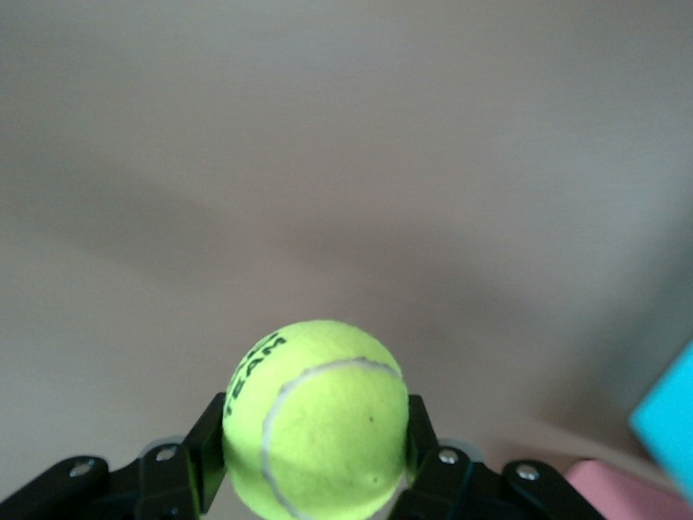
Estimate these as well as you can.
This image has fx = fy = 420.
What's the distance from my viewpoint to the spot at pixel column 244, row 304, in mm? 320 mm
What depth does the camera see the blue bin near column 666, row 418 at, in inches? 13.4 in
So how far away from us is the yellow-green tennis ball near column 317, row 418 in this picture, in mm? 117 mm
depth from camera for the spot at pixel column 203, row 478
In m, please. 0.119 m
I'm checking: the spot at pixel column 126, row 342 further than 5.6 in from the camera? yes
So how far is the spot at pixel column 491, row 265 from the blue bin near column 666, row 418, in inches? 7.9 in
